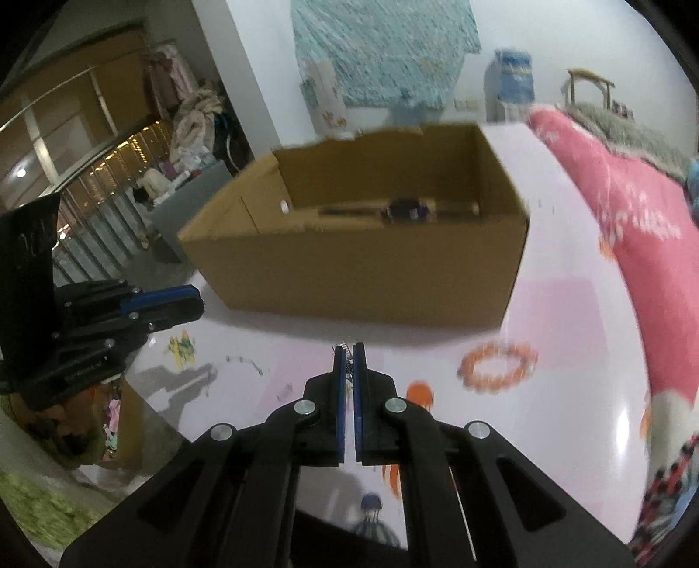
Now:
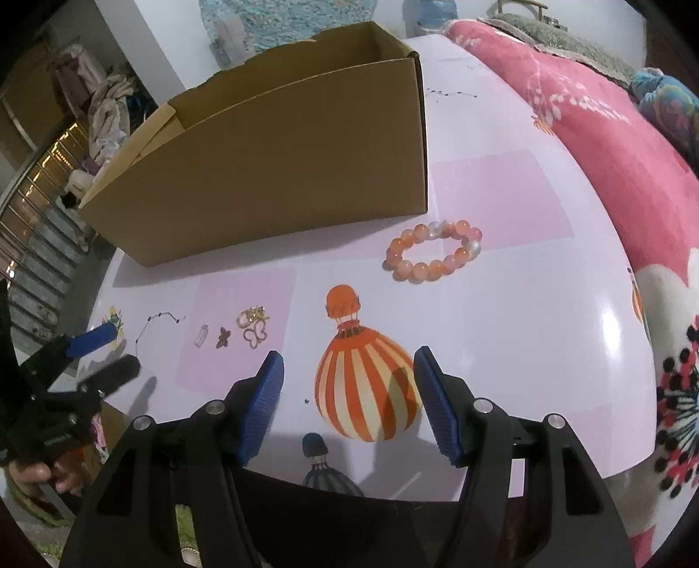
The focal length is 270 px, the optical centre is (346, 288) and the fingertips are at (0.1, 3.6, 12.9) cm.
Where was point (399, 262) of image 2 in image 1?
[470, 372]
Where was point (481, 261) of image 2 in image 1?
[533, 379]
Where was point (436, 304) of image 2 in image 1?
[492, 411]
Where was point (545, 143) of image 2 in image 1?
[604, 272]
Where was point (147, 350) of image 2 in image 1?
[222, 387]
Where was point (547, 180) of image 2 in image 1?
[599, 310]
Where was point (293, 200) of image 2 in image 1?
[394, 303]
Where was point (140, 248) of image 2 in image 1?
[229, 291]
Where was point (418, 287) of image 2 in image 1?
[482, 396]
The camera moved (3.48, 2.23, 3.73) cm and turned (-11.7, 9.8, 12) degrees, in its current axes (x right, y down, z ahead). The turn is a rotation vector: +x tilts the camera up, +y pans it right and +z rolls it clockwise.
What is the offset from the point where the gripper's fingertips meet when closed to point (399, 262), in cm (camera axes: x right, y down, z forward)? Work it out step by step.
In image 1: (470, 372)
Lens distortion: too large to triangulate
Depth ≈ 16.1 cm
Right of the camera = (x − centre x) × depth ÷ focal length = (399 − 346) × 16.1 ÷ 270 = 3.2 cm
Down from the camera = (y − centre y) × depth ÷ focal length = (262 − 288) × 16.1 ÷ 270 = -1.6 cm
From the fingertips = (right, down, depth) − fingertips = (3.2, -1.6, 16.1) − (0.1, 3.6, 12.9) = (3.1, -5.2, 3.2) cm
Between the fingers? no
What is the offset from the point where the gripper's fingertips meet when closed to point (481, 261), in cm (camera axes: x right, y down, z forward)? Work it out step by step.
In image 1: (533, 379)
Lens distortion: too large to triangulate
Depth ≈ 14.8 cm
Right of the camera ≈ 8.2 cm
Down from the camera ≈ -1.6 cm
From the fingertips = (right, down, depth) − fingertips = (8.2, -1.6, 14.8) − (0.1, 3.6, 12.9) = (8.1, -5.2, 1.9) cm
Between the fingers? no
